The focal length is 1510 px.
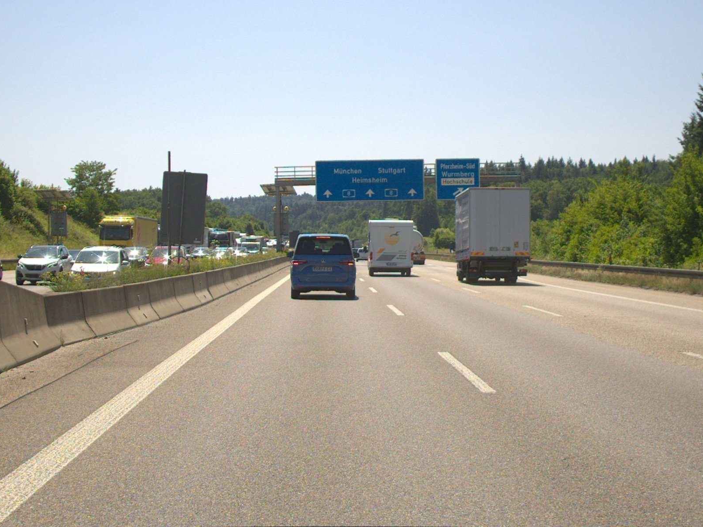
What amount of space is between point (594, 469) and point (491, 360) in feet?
32.4

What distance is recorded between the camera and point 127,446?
11.6m

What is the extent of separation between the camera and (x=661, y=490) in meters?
9.62

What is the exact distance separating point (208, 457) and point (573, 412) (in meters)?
4.47

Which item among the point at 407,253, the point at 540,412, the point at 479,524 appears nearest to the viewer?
the point at 479,524

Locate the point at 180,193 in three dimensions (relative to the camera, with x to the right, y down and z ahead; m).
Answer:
(-4.85, -1.99, 42.68)

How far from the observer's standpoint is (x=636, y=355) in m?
21.4

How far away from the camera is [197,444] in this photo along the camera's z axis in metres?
11.7

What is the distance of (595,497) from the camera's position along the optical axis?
9353 millimetres

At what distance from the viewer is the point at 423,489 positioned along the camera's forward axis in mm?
9602

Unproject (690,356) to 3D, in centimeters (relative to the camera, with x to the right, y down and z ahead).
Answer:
(478, 130, 2130)

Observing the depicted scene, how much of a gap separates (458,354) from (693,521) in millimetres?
12694

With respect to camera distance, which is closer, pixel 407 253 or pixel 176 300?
pixel 176 300

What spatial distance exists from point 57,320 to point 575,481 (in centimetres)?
1356

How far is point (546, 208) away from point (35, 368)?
4422 centimetres

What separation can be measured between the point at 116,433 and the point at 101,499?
3158 millimetres

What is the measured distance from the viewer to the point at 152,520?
8.47 m

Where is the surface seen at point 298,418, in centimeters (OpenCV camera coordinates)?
(-47, 138, 1345)

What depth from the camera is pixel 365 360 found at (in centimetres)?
2018

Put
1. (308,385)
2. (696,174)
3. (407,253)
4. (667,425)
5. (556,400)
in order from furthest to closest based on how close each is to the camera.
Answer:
(407,253), (696,174), (308,385), (556,400), (667,425)

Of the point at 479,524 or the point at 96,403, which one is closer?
the point at 479,524

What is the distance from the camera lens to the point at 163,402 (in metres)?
14.8

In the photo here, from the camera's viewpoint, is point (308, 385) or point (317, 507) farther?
point (308, 385)
